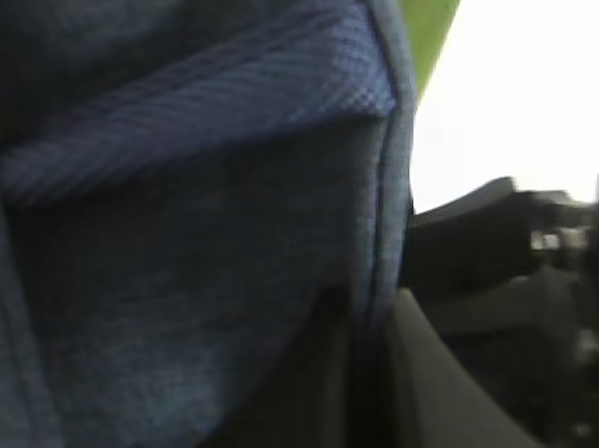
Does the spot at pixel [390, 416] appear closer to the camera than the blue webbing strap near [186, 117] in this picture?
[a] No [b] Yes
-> b
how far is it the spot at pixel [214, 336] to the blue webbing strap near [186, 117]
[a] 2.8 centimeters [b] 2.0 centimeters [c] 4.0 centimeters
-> c
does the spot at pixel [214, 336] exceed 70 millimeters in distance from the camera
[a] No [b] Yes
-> b
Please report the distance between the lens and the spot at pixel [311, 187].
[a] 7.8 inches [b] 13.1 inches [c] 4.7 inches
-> c
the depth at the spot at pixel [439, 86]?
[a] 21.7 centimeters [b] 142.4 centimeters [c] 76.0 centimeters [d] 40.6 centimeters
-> d
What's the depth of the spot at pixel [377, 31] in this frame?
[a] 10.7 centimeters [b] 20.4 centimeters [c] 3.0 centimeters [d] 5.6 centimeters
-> a
